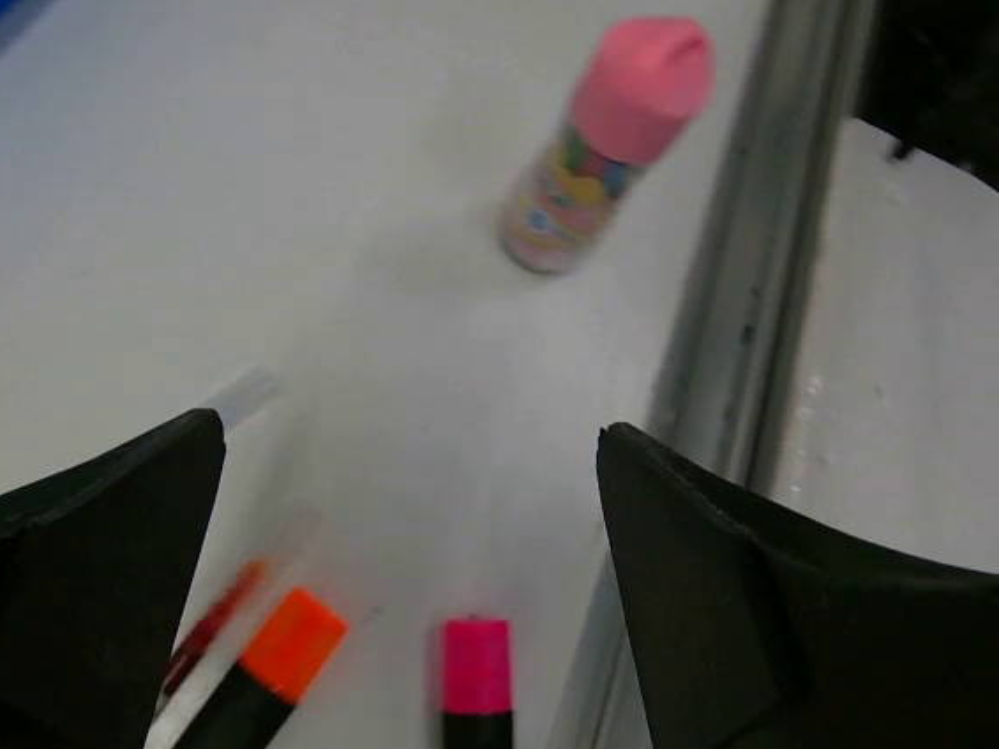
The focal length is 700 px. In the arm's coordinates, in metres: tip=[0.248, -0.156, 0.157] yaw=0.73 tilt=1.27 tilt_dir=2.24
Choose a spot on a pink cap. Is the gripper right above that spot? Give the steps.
Pink cap: at (648, 78)
Spot straight below the gripper: (355, 530)
Gap right in the picture ≈ 0.080 m
Gap up in the picture ≈ 0.133 m
Picture right, in the arm's axes = (cos(yaw), sin(yaw)) = (cos(0.73), sin(0.73)) = (0.745, 0.667)
Picture up, in the arm's axes = (-sin(yaw), cos(yaw)) = (-0.667, 0.745)
Move = gap right · picture right + gap up · picture up = 0.080 · (0.745, 0.667) + 0.133 · (-0.667, 0.745) = (-0.029, 0.152) m
Goal = tip + move = (0.248, -0.156) + (-0.029, 0.152) = (0.219, -0.004) m
Distance to move = √((-0.029)² + 0.152²) = 0.155 m
Lined up (within 0.02 m)? 0.155 ≥ 0.02, so no
